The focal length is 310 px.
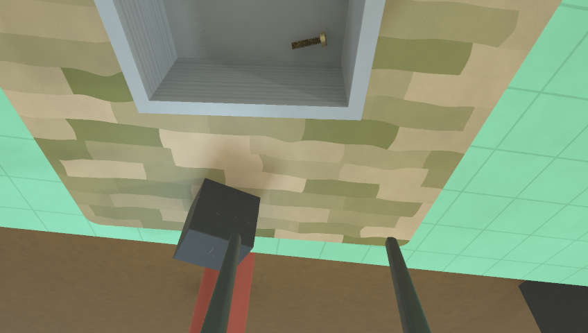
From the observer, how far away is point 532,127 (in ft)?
0.681

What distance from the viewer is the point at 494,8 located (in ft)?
0.514

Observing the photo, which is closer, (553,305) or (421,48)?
(421,48)

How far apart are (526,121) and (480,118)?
0.031 meters

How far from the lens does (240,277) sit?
544mm

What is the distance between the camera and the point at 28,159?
0.803 feet

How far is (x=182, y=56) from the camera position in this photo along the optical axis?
0.177 meters

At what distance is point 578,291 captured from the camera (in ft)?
5.646

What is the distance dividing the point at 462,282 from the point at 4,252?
304.2 cm

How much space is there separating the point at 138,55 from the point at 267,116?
62mm

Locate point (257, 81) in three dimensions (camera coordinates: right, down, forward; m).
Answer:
(-0.019, -0.044, 0.160)

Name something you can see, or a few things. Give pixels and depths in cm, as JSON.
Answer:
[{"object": "bolt", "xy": [310, 41], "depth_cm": 16.3}, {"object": "block", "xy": [217, 225], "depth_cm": 22.9}]

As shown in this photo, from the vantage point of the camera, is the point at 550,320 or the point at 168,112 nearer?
the point at 168,112

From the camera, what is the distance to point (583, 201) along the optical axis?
0.257m

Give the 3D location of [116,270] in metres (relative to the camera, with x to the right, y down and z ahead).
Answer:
(-1.239, 0.727, 2.170)

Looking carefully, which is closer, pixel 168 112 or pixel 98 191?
pixel 168 112

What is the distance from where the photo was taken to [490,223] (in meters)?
0.283

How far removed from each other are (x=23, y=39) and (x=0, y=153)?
0.382 ft
